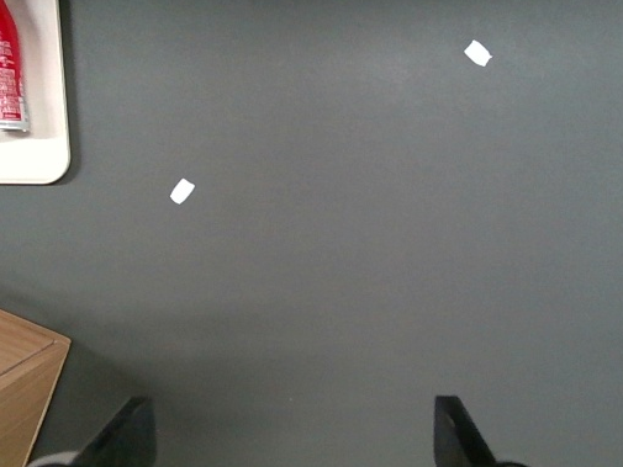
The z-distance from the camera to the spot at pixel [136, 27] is 21.7 inches.
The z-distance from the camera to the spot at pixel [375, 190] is 22.3 inches.
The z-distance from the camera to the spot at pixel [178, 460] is 24.3 inches.
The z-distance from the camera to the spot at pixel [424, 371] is 23.3 inches.
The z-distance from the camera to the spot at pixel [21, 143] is 22.5 inches.
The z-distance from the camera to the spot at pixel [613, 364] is 23.0 inches.
